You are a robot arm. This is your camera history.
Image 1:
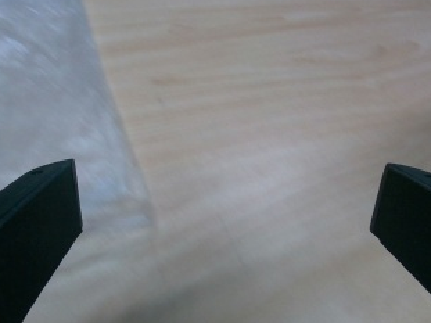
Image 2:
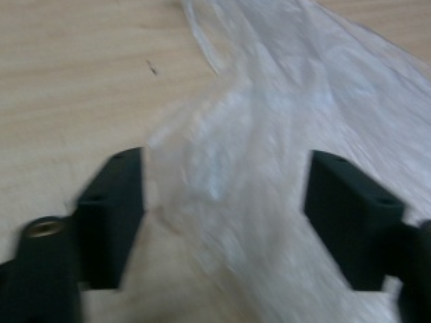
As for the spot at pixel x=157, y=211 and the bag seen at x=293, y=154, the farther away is the bag seen at x=293, y=154.
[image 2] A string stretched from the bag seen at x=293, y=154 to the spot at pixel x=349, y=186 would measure 6 cm.
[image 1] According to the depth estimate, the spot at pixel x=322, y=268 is 15 cm from the camera.
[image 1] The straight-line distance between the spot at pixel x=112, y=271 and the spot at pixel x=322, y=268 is 10 cm.
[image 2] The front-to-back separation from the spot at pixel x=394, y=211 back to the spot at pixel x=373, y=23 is 14 cm.
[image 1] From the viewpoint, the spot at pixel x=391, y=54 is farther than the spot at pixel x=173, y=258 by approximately 14 cm.
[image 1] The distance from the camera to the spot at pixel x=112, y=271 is 13 cm.
